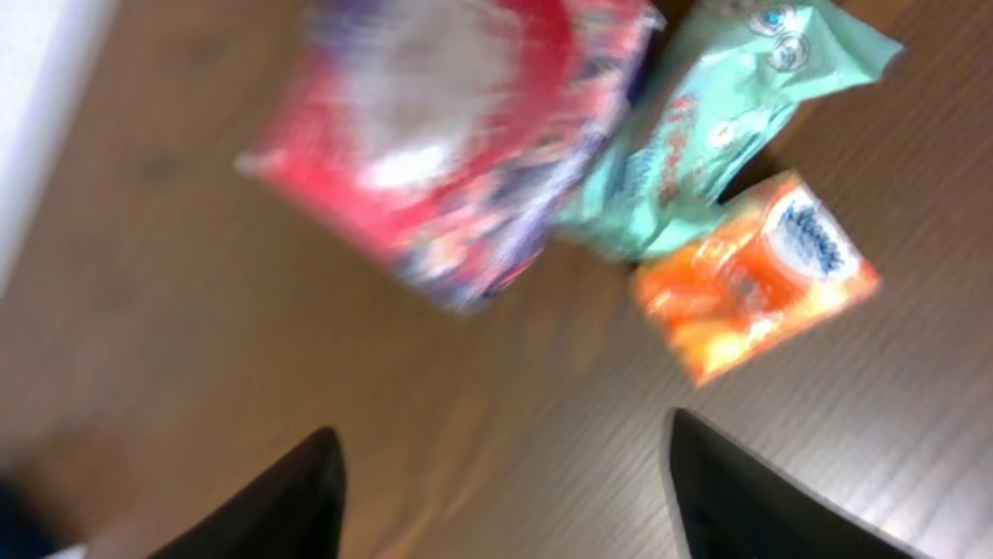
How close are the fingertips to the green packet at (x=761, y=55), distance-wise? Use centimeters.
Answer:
15.6 cm.
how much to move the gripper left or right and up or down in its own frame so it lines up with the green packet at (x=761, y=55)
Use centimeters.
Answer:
Right by 8.8 cm, then up by 6.9 cm.
